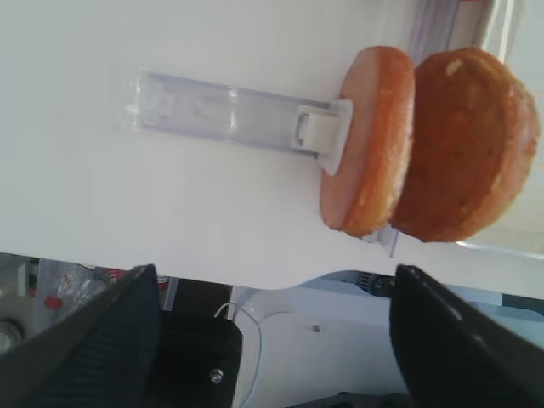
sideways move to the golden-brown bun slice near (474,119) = 8.6 cm to the right
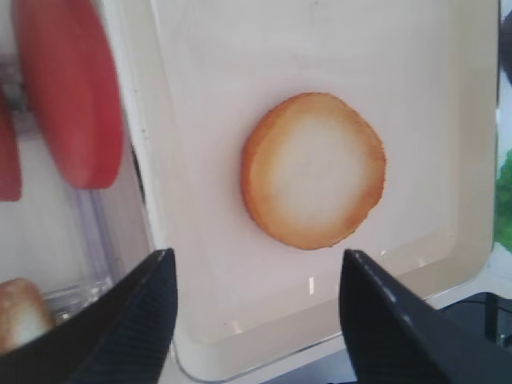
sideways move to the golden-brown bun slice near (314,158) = 3.4 cm to the right
